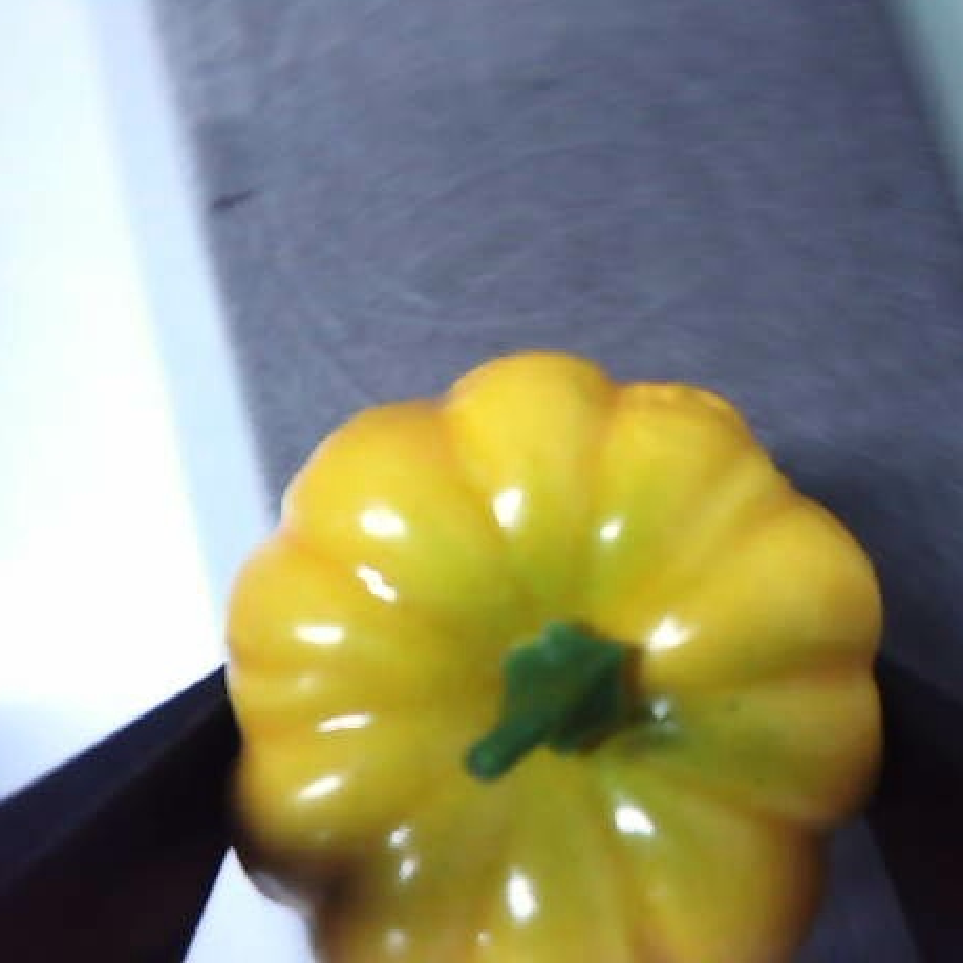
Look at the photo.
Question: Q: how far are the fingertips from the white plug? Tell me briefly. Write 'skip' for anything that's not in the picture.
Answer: skip

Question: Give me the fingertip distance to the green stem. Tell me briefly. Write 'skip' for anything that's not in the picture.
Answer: It's 3.8 centimetres.

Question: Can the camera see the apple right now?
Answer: no

